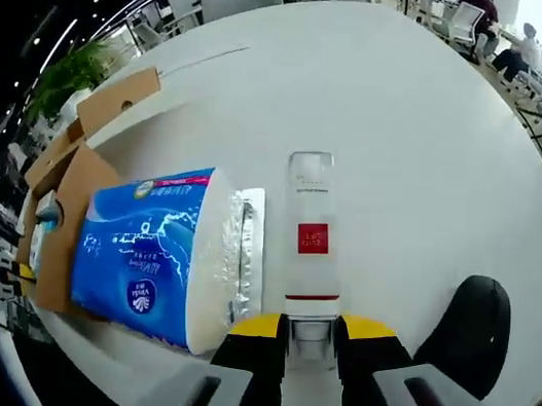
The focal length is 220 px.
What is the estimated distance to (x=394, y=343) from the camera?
0.06m

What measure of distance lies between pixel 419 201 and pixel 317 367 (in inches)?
5.48

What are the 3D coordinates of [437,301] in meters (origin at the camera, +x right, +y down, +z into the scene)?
(0.108, 0.065, 0.101)

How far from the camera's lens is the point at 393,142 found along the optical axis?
0.550ft

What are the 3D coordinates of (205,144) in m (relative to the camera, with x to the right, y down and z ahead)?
(-0.072, -0.063, 0.220)

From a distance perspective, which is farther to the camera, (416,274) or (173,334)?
(416,274)

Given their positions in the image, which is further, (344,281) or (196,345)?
(344,281)

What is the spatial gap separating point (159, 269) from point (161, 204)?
0.115 feet

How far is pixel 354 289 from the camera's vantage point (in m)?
0.12

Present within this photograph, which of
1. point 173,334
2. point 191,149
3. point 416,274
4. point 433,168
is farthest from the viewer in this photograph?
point 191,149

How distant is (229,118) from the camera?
23.2cm

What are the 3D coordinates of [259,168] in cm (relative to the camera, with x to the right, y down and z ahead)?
(-1.0, -3.0, 18.5)

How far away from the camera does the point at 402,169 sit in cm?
15.3

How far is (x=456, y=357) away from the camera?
0.06 m

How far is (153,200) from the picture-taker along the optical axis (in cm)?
10.8

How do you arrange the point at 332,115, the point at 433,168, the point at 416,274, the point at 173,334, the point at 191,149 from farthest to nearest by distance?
the point at 191,149
the point at 332,115
the point at 433,168
the point at 416,274
the point at 173,334

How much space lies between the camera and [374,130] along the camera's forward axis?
0.18m

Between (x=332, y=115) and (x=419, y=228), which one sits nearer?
(x=419, y=228)

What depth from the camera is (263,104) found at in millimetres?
230

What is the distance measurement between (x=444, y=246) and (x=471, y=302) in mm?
49

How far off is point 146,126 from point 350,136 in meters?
0.30

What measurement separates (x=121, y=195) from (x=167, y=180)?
4.2 cm

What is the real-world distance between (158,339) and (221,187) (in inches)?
3.49
